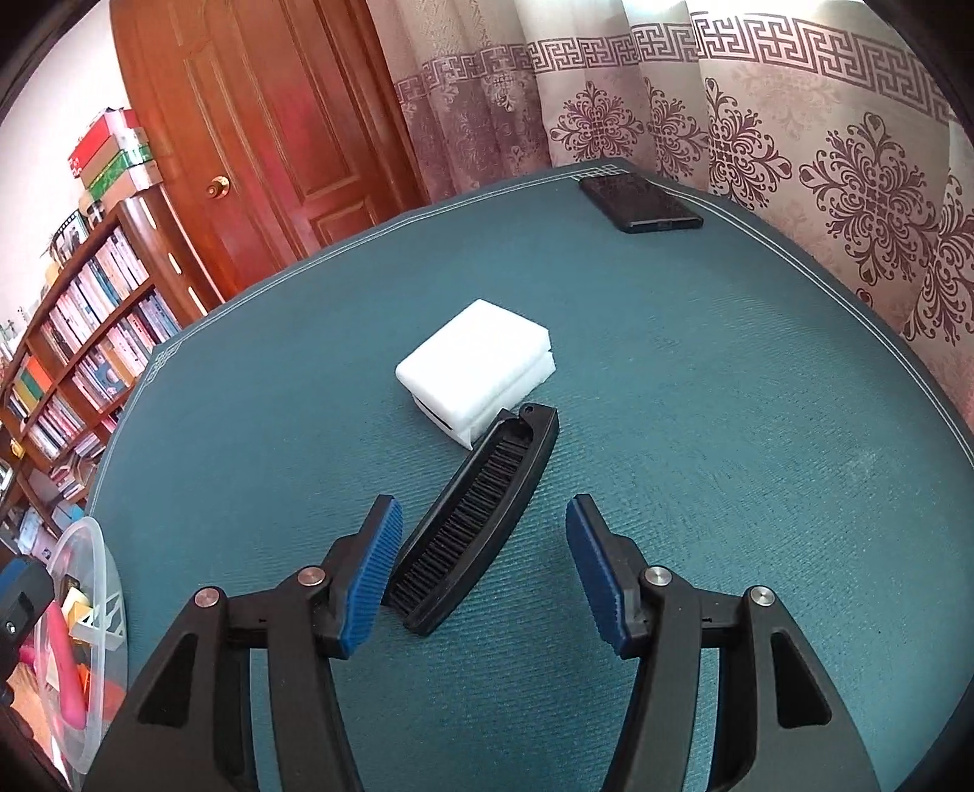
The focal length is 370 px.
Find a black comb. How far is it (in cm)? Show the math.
Position in the image: (464, 529)
Opposite edges: (443, 491), (507, 538)
Size in the image = √((507 - 443)² + (538 - 491)²) = 79 px
Physical size ≈ 2.9 cm
Distance from the camera = focal length × physical size / size in the image = 370 × 2.9 / 79 = 13.6 cm
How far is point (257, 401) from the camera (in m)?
0.241
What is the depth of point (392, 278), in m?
0.304
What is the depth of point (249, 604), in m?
0.067
